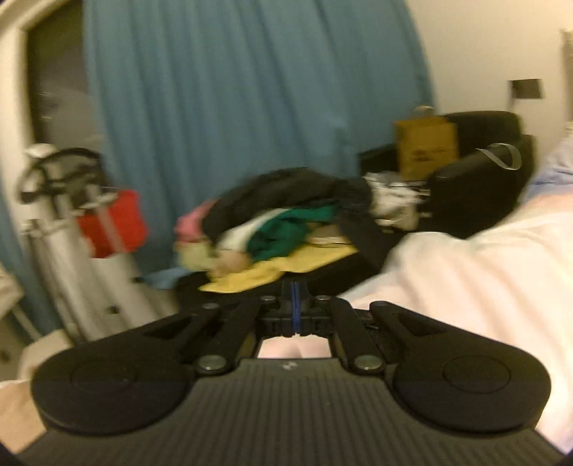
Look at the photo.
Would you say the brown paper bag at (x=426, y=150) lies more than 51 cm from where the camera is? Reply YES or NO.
YES
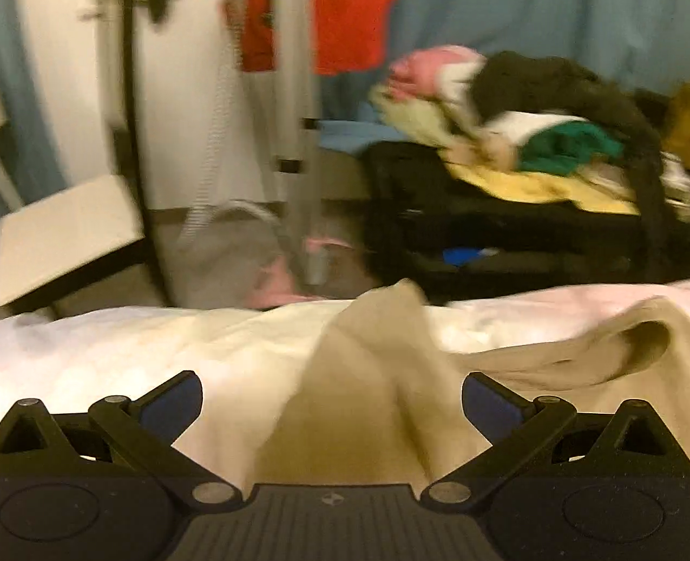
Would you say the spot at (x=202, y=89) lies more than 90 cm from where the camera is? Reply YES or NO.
YES
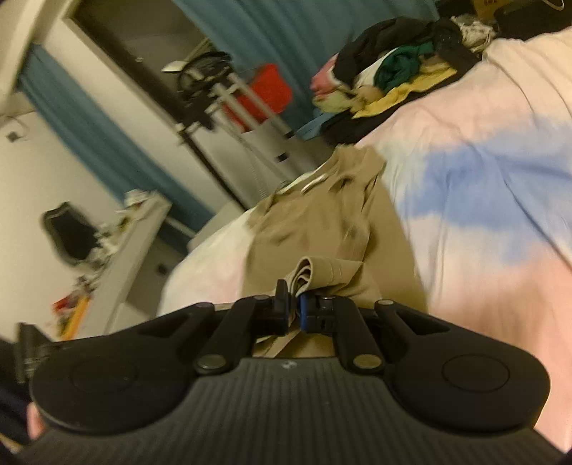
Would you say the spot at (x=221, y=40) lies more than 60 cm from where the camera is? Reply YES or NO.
YES
